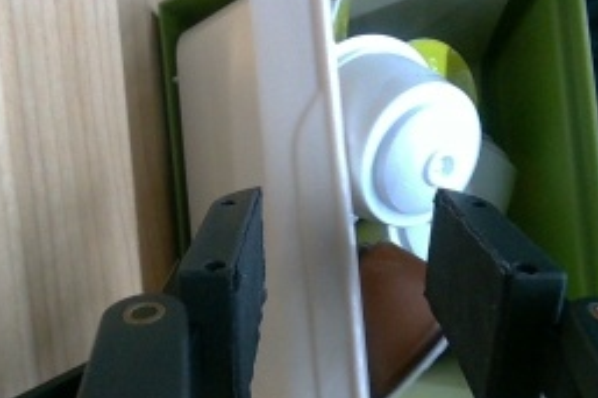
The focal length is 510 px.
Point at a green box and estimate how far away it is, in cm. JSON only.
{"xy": [538, 115], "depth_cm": 16.1}
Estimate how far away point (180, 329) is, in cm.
6.4
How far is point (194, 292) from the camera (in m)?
0.070
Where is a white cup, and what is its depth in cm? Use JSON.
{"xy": [408, 112], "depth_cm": 9.9}
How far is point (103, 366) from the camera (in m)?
0.057
